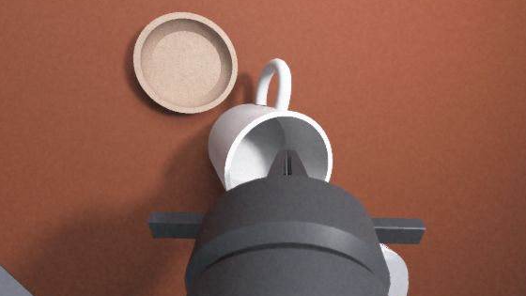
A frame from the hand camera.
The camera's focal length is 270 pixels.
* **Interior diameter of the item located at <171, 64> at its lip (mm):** 71
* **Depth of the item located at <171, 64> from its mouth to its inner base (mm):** 14
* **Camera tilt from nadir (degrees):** 23
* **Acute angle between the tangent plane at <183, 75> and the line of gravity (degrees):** 90
